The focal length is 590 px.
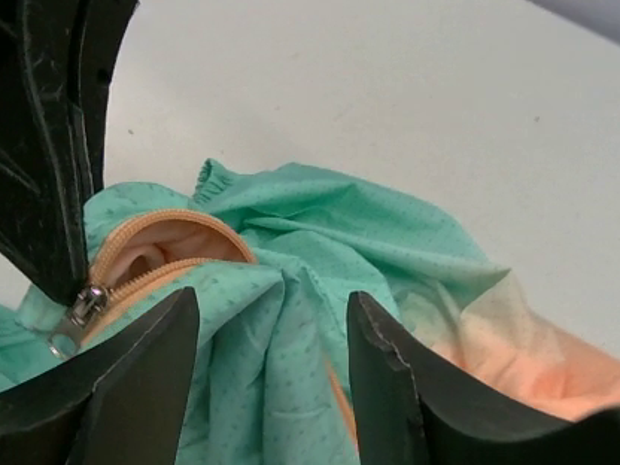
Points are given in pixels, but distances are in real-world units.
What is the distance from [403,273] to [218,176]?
18.5 centimetres

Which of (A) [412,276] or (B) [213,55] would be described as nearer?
(A) [412,276]

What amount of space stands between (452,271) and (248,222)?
0.542 ft

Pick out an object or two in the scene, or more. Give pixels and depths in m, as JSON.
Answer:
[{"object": "metal zipper slider", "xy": [84, 309], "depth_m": 0.184}]

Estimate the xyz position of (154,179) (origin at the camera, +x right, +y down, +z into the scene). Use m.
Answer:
(-0.149, -0.050, 0.554)

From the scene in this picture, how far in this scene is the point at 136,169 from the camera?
564 mm

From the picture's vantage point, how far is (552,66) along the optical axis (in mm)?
637

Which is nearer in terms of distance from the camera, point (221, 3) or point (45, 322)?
point (45, 322)

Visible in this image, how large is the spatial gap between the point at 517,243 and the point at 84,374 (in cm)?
44.9

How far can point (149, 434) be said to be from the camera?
100 millimetres

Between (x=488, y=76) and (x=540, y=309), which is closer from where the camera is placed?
(x=540, y=309)

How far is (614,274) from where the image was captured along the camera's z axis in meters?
0.462

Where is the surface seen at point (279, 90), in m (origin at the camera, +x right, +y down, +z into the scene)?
(-0.033, -0.154, 0.631)

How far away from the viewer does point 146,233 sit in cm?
19.2

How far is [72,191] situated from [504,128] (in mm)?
480

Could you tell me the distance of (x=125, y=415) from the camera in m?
0.084

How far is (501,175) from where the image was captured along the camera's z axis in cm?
53.7

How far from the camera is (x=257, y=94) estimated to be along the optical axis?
2.064 ft
